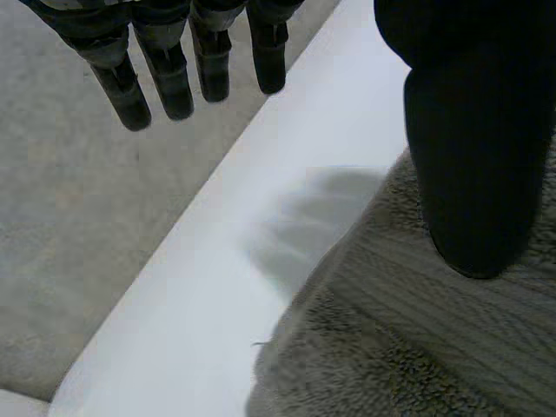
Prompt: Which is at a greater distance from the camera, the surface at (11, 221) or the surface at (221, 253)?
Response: The surface at (11, 221).

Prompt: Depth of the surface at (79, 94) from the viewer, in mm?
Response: 444 millimetres.

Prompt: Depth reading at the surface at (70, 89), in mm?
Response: 439 millimetres.

